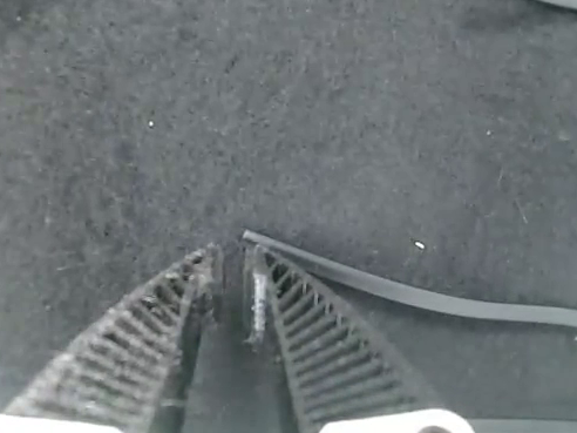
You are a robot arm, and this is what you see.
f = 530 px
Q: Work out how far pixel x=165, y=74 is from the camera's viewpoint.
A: 14.1 cm
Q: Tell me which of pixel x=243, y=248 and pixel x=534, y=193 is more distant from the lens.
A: Pixel x=534, y=193
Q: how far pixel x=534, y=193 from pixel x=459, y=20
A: 5.7 cm
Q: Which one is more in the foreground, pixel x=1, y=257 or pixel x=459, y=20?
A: Pixel x=1, y=257
